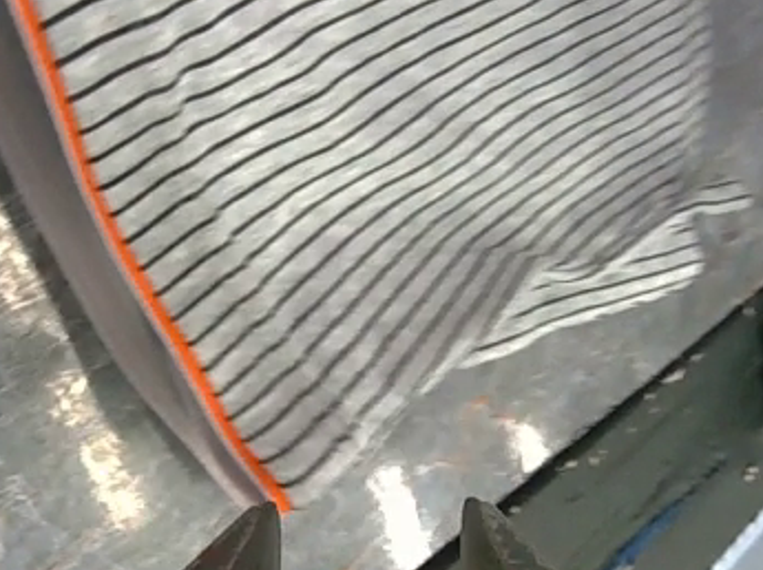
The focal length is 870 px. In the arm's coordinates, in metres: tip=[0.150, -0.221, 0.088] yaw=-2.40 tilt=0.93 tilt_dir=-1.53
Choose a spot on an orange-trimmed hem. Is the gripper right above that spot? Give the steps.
Orange-trimmed hem: pixel (151, 299)
Going straight down, the gripper lands at: (155, 433)
Offset right in the image ≈ 0.000 m
Offset up in the image ≈ 0.033 m
Image right, in the arm's axes = (cos(yaw), sin(yaw)) = (cos(-2.40), sin(-2.40)) = (-0.737, -0.675)
Image up, in the arm's axes = (-sin(yaw), cos(yaw)) = (0.675, -0.737)
Move = offset right × image right + offset up × image up = 0.000 × (-0.737, -0.675) + 0.033 × (0.675, -0.737) = (0.022, -0.024) m
Goal = tip + move = (0.150, -0.221) + (0.022, -0.024) = (0.172, -0.245) m
Length of the move = √(0.022² + (-0.024)²) = 0.033 m
Lined up (within 0.02 m)? 0.033 ≥ 0.02, so no
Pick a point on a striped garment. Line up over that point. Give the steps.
Striped garment: pixel (377, 118)
Going straight down, the gripper lands at: (155, 433)
Offset right in the image ≈ 0.067 m
Offset up in the image ≈ 0.076 m
Image right, in the arm's axes = (cos(yaw), sin(yaw)) = (cos(-2.40), sin(-2.40)) = (-0.737, -0.675)
Image up, in the arm's axes = (-sin(yaw), cos(yaw)) = (0.675, -0.737)
Move = offset right × image right + offset up × image up = 0.067 × (-0.737, -0.675) + 0.076 × (0.675, -0.737) = (0.002, -0.101) m
Goal = tip + move = (0.150, -0.221) + (0.002, -0.101) = (0.152, -0.322) m
Length of the move = √(0.002² + (-0.101)²) = 0.101 m
Lined up before the move (within 0.02 m)? 0.101 ≥ 0.02, so no
